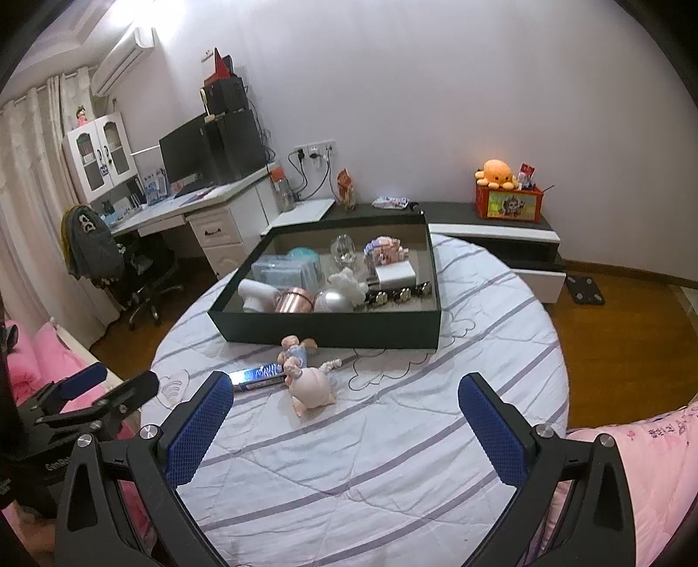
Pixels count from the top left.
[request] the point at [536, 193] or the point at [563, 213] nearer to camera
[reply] point at [536, 193]
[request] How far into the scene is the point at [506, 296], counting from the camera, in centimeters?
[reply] 30.8
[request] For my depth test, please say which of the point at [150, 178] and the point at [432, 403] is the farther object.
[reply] point at [150, 178]
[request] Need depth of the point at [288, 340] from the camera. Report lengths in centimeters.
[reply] 27.2
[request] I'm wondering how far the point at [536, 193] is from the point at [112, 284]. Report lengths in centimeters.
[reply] 254.1
